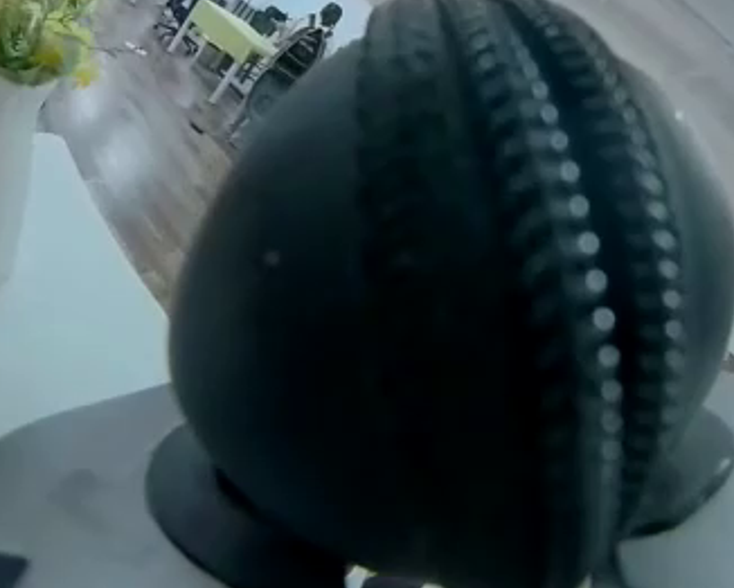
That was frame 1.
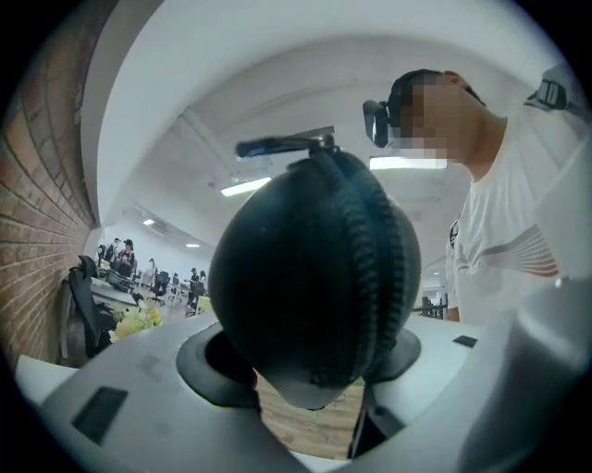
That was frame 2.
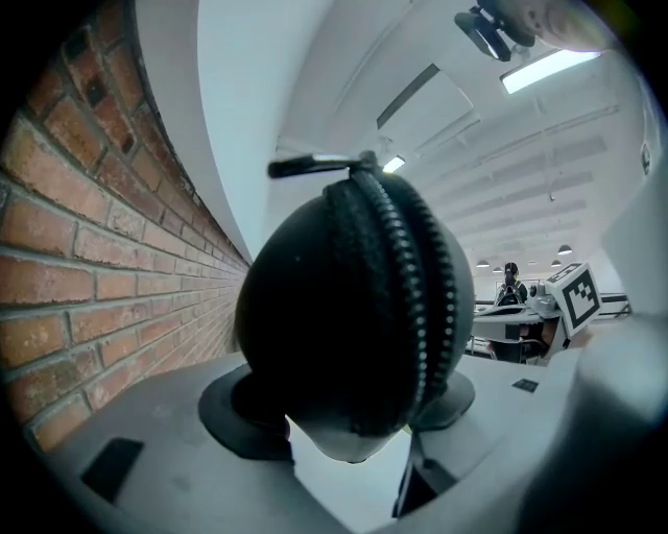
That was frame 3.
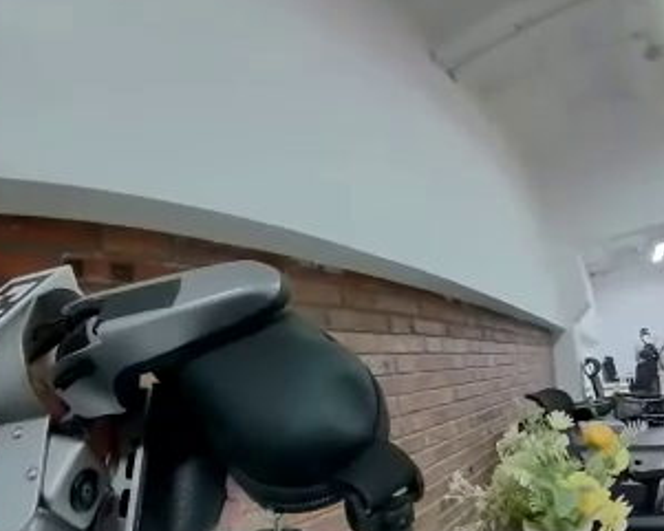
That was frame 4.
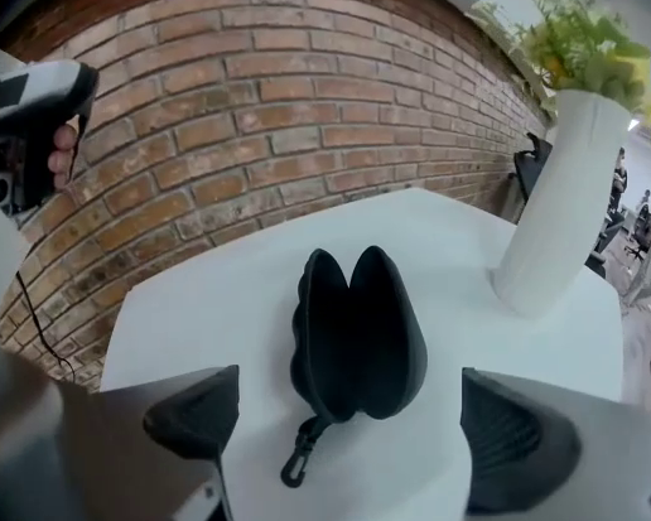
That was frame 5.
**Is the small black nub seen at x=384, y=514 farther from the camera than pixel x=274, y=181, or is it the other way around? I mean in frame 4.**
Pixel x=274, y=181.

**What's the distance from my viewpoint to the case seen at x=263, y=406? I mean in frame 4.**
0.3 feet.

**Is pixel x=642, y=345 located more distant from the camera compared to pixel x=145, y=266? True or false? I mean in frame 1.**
False.

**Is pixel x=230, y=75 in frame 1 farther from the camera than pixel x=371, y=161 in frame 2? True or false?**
True.

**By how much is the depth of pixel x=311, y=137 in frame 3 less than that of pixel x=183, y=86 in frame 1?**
3.0 feet.

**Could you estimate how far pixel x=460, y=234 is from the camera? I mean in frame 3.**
16.0 feet.

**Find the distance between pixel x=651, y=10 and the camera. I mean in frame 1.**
5.2 feet.

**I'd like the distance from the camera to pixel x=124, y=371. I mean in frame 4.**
0.4 feet.

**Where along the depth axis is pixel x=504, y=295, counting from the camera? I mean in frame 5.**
0.6 feet.

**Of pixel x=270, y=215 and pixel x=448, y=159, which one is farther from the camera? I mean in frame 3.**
Pixel x=270, y=215.

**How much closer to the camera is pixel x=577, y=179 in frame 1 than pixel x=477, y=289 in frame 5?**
0.4 feet.

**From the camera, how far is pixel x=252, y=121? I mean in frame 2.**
5.1 feet.

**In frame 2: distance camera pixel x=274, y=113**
4.8 feet.

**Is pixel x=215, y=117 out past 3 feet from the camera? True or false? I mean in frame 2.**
True.

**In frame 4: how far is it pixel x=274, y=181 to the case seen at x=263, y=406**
1.7 feet.

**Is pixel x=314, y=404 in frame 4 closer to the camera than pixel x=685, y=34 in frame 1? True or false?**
True.

